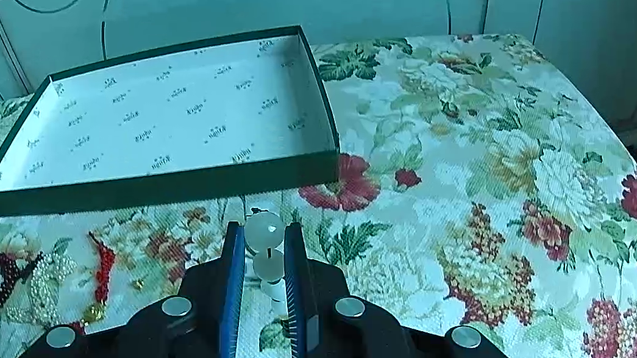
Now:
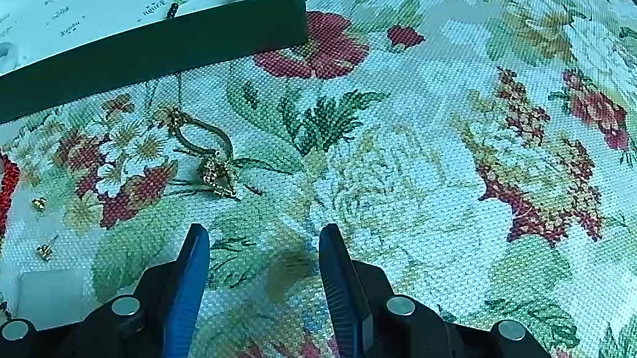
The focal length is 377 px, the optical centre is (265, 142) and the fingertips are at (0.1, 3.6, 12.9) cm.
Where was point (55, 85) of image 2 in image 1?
[144, 193]
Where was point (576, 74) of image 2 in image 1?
[534, 202]
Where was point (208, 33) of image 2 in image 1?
[267, 174]
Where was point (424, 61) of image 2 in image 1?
[419, 199]
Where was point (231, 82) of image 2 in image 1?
[283, 209]
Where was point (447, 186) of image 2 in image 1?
[423, 289]
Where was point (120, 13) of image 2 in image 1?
[188, 131]
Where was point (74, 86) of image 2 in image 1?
[156, 197]
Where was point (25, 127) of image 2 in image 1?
[113, 219]
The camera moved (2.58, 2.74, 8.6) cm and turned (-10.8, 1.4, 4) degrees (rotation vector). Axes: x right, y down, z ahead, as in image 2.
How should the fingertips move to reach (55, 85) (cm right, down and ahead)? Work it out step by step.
Same point in image 1: (144, 193)
Lens distortion: too large to triangulate
Depth by eye: about 19.7 cm
Right of the camera: about -12.5 cm
Down from the camera: about -3.4 cm
Offset = (right, down, depth) - fingertips = (-12.5, -3.4, 19.7) - (0.1, 3.6, 12.9) = (-12.6, -7.0, 6.8) cm
Is that point where the fingertips would close? no
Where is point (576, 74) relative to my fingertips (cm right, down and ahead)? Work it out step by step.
Same point in image 1: (534, 202)
Lens distortion: too large to triangulate
Depth by eye: about 16.3 cm
Right of the camera: about 18.4 cm
Down from the camera: about -4.0 cm
Offset = (right, down, depth) - fingertips = (18.4, -4.0, 16.3) - (0.1, 3.6, 12.9) = (18.3, -7.6, 3.4) cm
Is that point where the fingertips would close? no
